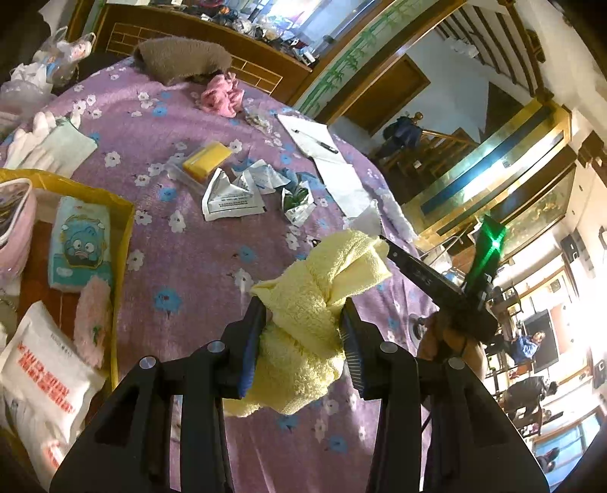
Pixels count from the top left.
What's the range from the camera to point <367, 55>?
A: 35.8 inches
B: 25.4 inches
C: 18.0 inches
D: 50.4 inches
A
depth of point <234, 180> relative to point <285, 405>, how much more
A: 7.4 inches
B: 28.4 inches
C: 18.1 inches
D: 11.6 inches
A
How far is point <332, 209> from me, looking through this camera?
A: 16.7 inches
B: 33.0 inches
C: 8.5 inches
A
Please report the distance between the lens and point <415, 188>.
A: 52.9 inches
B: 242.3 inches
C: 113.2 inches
C
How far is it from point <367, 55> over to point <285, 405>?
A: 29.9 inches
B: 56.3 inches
B
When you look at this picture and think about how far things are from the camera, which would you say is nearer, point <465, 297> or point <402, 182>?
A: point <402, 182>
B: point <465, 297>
B
